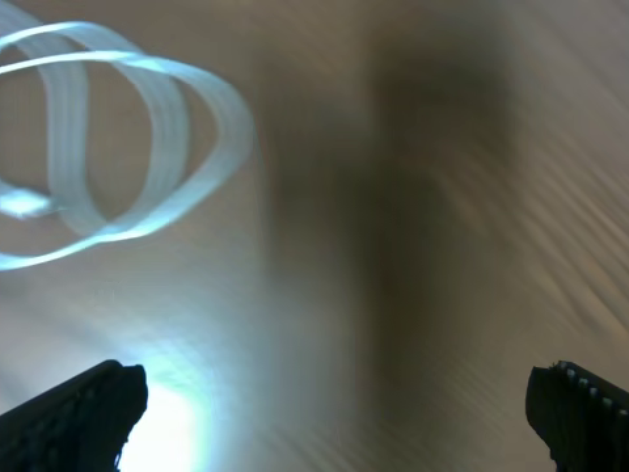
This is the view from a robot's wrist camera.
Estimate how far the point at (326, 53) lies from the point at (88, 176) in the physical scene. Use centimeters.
Roughly 15.7 centimeters in a straight line.

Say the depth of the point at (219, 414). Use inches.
Approximately 9.7 inches.

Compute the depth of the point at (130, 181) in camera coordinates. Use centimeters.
About 24.7 centimeters.

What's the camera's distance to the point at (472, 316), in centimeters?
Roughly 26.6 centimeters from the viewpoint.

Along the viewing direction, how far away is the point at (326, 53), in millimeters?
That's 264 millimeters.

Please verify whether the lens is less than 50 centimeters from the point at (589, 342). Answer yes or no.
yes

